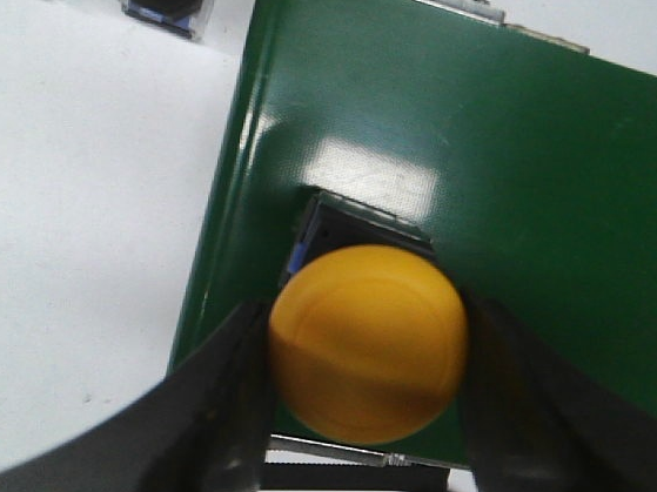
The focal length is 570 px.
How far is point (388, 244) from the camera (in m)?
0.15
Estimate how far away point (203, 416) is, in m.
0.07
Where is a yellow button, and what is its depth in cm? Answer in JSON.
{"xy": [368, 323], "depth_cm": 11.2}
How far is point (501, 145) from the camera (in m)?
0.20
